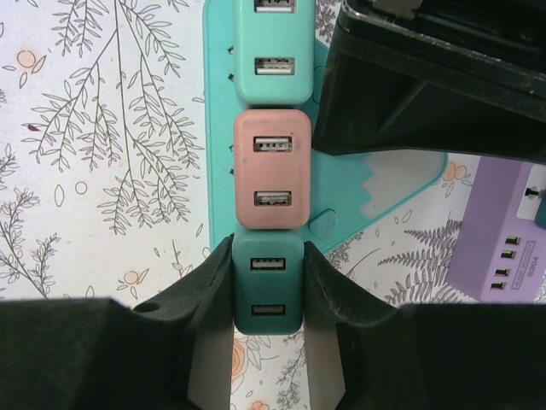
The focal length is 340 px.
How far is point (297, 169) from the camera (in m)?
0.112
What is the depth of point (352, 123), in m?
0.121
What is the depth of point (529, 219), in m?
0.212
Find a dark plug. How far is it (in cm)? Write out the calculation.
Location: (267, 290)
Opposite edges: (268, 231), (268, 334)
Size in the image = 334 − 231 = 103 px
Real size ≈ 3.8 cm
Distance from the camera = focal length × real size / size in the image = 340 × 3.8 / 103 = 12.5 cm
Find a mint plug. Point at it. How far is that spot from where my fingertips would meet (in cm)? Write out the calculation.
Where the fingertips would meet: pixel (270, 247), depth ≈ 14.9 cm
Mint plug: pixel (275, 47), depth ≈ 10.3 cm
Ahead = object depth − fingertip depth = 10.3 − 14.9 = -4.6 cm
Right of the fingertips ≈ 0.2 cm
Down from the fingertips ≈ -6.7 cm
Total distance = √(ahead² + right² + down²) = √((-4.6)² + 0.2² + (-6.7)²) = 8.1 cm
